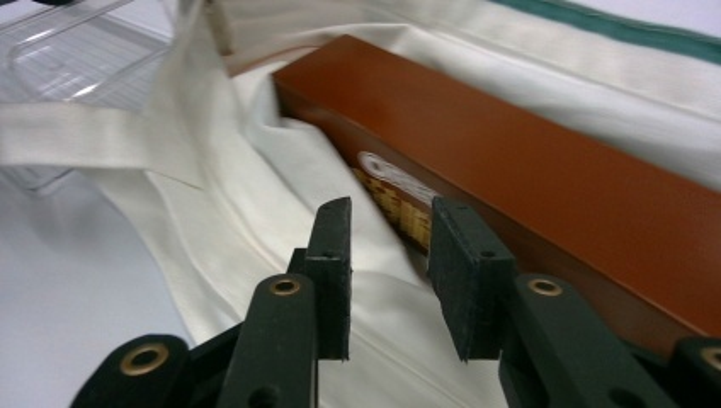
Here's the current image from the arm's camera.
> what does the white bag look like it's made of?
it looks like it's made of canvas or some other cotton-like fabric.
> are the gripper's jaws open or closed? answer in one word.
open
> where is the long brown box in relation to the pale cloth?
lying on the cloth
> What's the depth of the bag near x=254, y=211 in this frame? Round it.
approximately 17 cm
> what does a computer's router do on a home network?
passes data between devices and the internet
